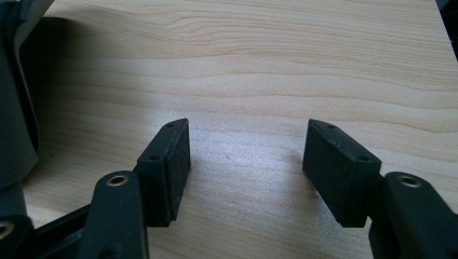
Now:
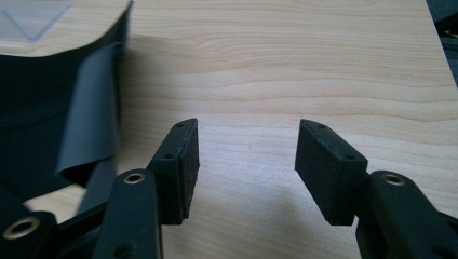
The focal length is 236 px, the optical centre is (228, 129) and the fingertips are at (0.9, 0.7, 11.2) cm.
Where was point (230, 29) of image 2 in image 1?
[210, 7]
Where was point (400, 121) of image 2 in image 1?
[407, 131]
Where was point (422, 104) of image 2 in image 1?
[432, 110]
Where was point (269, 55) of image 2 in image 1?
[256, 42]
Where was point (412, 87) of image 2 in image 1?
[419, 90]
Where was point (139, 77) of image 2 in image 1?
[92, 59]
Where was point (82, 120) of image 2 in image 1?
out of view
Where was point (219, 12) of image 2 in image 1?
out of view
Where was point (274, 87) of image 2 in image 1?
[261, 82]
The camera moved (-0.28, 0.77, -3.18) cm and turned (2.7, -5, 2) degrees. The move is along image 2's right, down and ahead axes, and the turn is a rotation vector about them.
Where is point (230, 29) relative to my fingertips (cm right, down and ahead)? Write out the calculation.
Match in image 1: (210, 7)
Lens distortion: small
With the camera's turn undone = (210, 7) rotated by (-2.7, 5, -2) degrees = (227, 21)
Parallax in y = 21 − 29 = -8 px, too small to triangulate
Estimated depth ≈ 20.4 cm
Right of the camera = (x − centre x) × depth ÷ focal length = (230 − 228) × 20.4 ÷ 236 = 0.2 cm
Down from the camera = (y − centre y) × depth ÷ focal length = (29 − 129) × 20.4 ÷ 236 = -8.6 cm
Offset = (right, down, depth) − fingertips = (0.2, -8.6, 20.4) − (0.9, 0.7, 11.2) = (-0.7, -9.3, 9.2) cm
Between the fingers? no
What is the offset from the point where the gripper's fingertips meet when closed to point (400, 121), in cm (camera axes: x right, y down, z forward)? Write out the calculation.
Match in image 1: (407, 131)
Lens distortion: small
With the camera's turn undone = (407, 131) rotated by (-2.7, 5, -2) degrees = (442, 136)
Parallax in x = 442 − 400 = 42 px
Pixels from centre = 442 − 228 = 214 px
Depth = (focal length × move right − pixels from centre × move ahead) ÷ parallax = (236 × (-0.28) − 214 × (-3.18)) ÷ 42 = (-66.08 − (-680.52)) ÷ 42 = 614.44 ÷ 42 = 14.6 cm
Right of the camera ≈ 10.8 cm
Down from the camera ≈ -0.5 cm
Offset = (right, down, depth) − fingertips = (10.8, -0.5, 14.6) − (0.9, 0.7, 11.2) = (9.9, -1.2, 3.4) cm
Between the fingers? no
